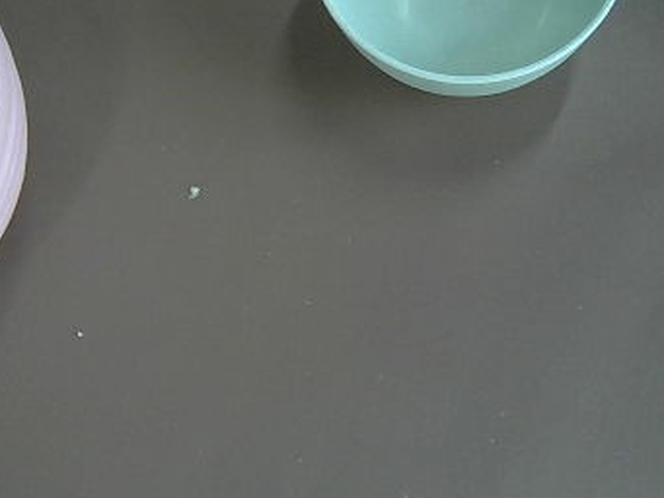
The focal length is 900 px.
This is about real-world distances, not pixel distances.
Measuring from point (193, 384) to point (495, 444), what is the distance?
13.5 centimetres

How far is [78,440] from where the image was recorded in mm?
402

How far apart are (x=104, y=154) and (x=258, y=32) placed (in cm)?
9.3

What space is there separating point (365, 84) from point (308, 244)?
0.08 m

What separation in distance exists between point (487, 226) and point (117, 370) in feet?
0.58

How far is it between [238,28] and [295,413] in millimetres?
187

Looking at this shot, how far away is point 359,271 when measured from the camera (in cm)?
40.6

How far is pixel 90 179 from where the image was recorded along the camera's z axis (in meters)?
0.43

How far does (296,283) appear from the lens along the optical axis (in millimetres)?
408

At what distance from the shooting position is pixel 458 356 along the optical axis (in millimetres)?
391

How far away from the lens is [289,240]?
0.41m

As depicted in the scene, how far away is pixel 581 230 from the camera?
399 millimetres

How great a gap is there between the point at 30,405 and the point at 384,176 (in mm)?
188

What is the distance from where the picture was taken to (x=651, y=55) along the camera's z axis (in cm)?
41.6

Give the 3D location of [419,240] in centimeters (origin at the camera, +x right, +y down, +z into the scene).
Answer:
(4.0, -0.4, 40.7)

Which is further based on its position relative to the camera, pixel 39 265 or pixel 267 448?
pixel 39 265

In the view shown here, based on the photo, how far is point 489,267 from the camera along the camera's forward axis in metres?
0.40

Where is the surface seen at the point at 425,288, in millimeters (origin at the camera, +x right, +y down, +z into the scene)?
(42, 18, 401)

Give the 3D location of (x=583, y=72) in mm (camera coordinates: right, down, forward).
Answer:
(118, -83, 418)

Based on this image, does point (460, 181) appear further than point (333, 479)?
Yes

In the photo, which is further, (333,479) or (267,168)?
(267,168)
